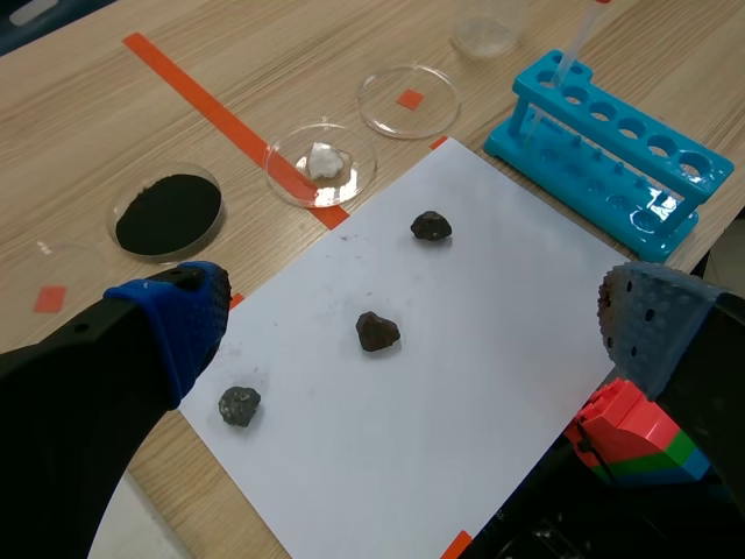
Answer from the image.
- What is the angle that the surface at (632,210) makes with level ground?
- 1°
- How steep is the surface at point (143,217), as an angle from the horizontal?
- 3°
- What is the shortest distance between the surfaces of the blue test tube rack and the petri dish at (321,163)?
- 8.9cm
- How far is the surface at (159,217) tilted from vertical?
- 87°
